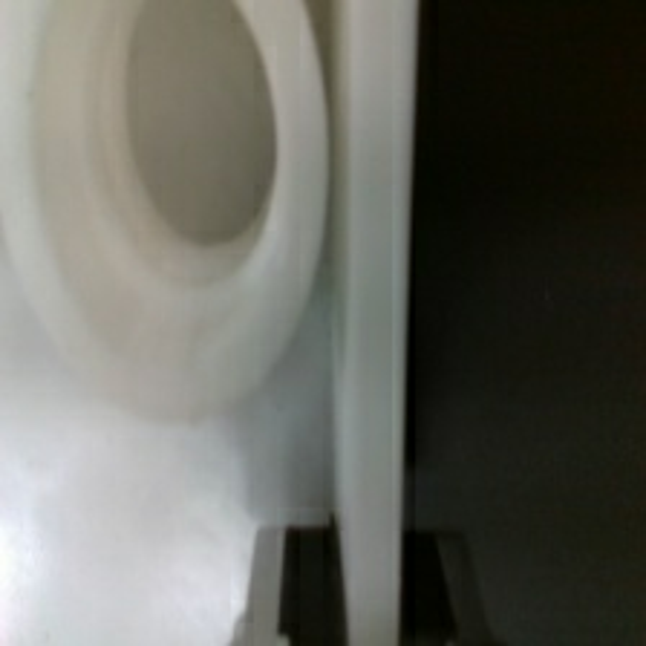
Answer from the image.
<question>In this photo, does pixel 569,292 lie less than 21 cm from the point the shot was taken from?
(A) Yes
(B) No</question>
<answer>(A)</answer>
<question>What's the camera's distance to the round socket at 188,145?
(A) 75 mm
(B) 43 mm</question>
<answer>(A)</answer>
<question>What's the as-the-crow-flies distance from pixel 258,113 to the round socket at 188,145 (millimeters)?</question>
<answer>12 mm</answer>
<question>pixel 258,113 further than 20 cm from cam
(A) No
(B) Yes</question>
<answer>(A)</answer>
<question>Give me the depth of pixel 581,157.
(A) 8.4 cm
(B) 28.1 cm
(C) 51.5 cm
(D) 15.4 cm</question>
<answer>(A)</answer>
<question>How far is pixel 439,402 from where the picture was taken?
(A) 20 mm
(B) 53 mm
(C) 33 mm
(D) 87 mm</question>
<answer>(D)</answer>
